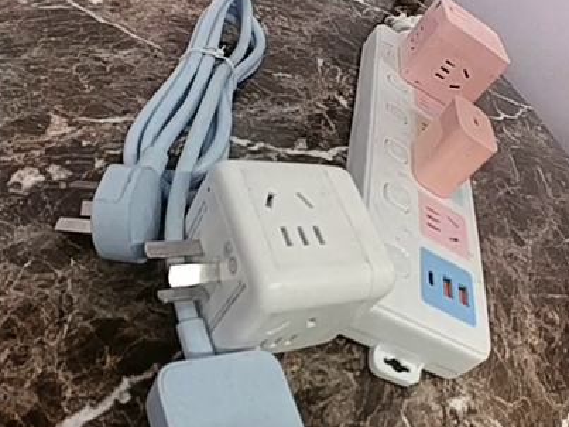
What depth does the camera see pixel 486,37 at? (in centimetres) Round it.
31 centimetres
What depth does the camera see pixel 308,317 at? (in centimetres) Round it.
14 centimetres
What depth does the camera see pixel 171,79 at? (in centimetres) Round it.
21 centimetres
